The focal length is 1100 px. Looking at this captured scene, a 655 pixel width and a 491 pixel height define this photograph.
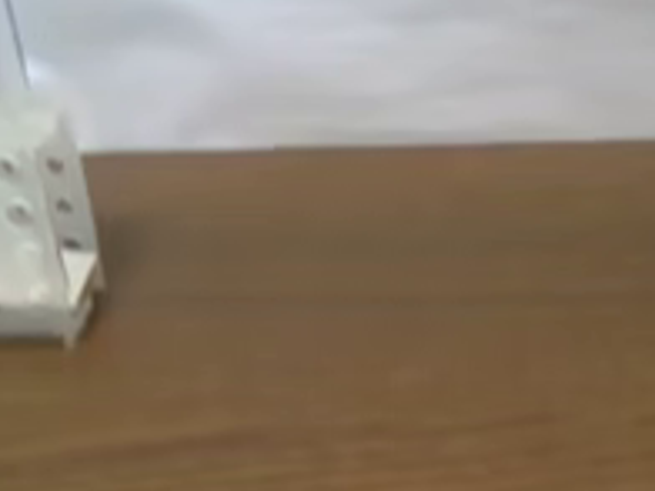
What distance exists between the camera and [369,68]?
0.620 m

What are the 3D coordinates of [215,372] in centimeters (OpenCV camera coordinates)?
(-4.3, 5.2, 44.8)

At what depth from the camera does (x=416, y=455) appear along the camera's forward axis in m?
0.389

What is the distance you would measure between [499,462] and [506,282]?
0.422 ft

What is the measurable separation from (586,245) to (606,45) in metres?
0.143

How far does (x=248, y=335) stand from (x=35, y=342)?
9.0cm

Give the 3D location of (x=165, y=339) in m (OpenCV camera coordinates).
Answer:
(-0.066, 0.040, 0.472)

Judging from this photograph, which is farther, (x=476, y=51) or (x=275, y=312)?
(x=476, y=51)

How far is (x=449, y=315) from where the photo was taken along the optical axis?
0.471 m

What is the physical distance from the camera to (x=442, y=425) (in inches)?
15.90

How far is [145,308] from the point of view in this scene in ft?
1.625

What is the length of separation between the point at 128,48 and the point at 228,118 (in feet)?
0.212

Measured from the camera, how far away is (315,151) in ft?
2.085

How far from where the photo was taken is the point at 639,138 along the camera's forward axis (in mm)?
625

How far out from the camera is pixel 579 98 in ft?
2.031

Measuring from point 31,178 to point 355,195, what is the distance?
0.190 meters

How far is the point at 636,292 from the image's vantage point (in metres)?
0.478

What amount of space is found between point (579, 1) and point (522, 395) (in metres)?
0.268

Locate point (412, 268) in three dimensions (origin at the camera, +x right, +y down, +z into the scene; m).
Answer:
(0.041, 0.011, 0.511)
